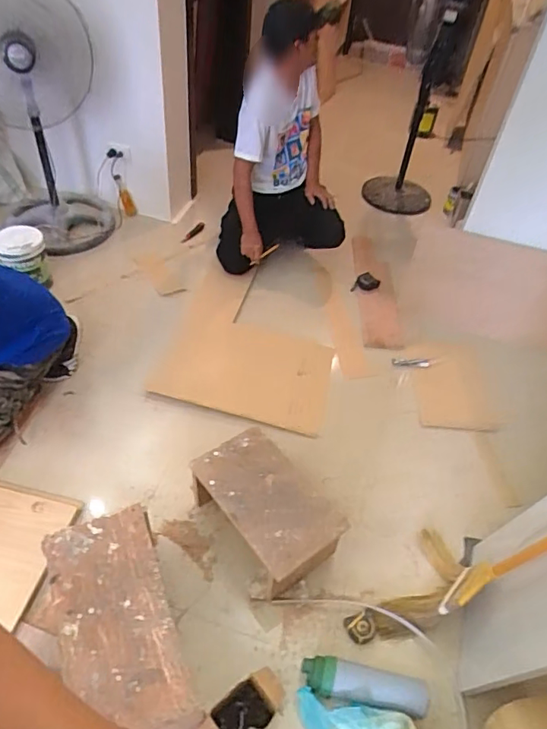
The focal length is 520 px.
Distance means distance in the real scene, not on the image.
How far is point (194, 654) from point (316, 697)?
11.87 inches

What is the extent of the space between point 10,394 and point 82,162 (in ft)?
4.17

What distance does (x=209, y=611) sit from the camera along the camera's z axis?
1.31 m

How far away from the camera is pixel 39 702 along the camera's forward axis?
0.29m

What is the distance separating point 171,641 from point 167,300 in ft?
4.26

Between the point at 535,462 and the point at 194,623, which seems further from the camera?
the point at 535,462

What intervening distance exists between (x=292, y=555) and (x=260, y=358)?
0.78 meters

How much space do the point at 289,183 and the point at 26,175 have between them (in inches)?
44.85

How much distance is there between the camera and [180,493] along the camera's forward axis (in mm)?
1524

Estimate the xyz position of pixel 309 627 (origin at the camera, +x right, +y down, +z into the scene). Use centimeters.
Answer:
(9.0, 65.4, 129.2)

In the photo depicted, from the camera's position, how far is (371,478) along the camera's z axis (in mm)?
1602

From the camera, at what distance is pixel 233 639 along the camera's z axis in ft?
4.14

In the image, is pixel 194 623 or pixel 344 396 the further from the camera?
pixel 344 396

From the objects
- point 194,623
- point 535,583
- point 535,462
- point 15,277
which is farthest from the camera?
point 535,462

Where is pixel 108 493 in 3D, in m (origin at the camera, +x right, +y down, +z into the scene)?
(-0.485, 0.378, 1.527)

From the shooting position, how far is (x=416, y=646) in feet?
4.17

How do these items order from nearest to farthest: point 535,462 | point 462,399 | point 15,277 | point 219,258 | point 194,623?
1. point 194,623
2. point 15,277
3. point 535,462
4. point 462,399
5. point 219,258

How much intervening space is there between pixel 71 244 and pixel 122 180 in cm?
35.4

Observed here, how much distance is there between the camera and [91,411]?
168.3cm

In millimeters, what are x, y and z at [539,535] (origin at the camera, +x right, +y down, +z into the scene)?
(580, 374, 1136)

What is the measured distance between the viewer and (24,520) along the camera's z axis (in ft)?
4.54

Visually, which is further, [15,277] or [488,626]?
[15,277]

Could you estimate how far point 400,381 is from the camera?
186.8 centimetres
